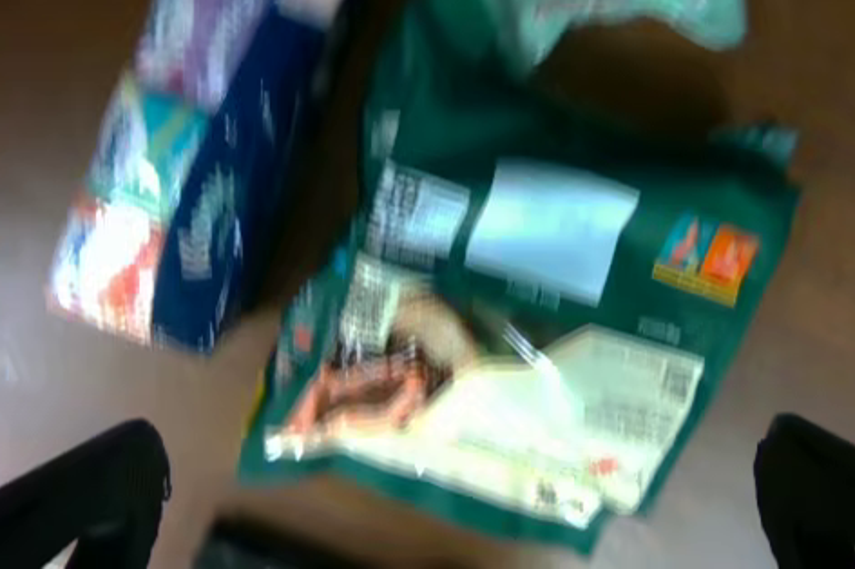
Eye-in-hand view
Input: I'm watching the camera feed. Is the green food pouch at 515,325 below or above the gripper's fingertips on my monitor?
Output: Above
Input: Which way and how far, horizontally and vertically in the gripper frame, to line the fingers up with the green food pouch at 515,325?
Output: Right 1.6 cm; down 5.6 cm
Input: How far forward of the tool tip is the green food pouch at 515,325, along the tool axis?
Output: 11.9 cm
